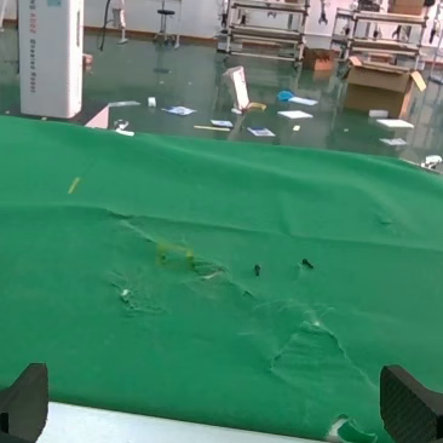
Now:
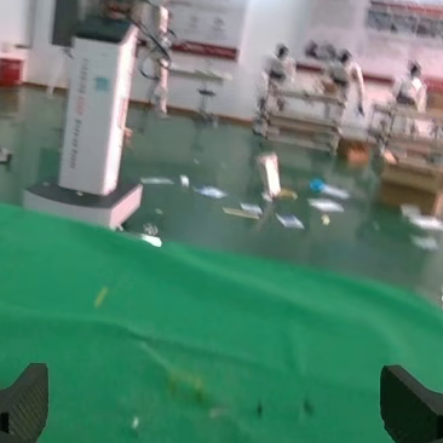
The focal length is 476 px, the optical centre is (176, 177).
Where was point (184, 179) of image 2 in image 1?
[151, 100]
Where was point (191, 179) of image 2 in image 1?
[158, 100]
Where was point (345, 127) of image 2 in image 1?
[309, 36]
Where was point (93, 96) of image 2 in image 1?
[46, 11]
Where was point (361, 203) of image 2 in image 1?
[329, 111]
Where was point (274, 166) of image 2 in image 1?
[240, 77]
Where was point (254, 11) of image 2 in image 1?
out of view
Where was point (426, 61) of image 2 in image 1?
out of view
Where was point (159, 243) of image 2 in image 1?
[131, 134]
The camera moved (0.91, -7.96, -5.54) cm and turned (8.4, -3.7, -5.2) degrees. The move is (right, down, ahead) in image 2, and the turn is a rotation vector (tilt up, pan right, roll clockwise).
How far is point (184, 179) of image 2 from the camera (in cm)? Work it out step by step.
In image 1: (151, 100)
Lens distortion: small
Without the rotation = (151, 100) rotated by (-8.4, 3.7, 5.2) degrees = (186, 170)
Shift in y = 170 - 179 = -9 px, too small to triangulate
Depth ≈ 442.4 cm
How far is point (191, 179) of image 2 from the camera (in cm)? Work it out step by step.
In image 1: (158, 100)
Lens distortion: small
Without the rotation = (158, 100) rotated by (-8.4, 3.7, 5.2) degrees = (193, 170)
Shift in y = 170 - 179 = -9 px, too small to triangulate
Depth ≈ 447.0 cm
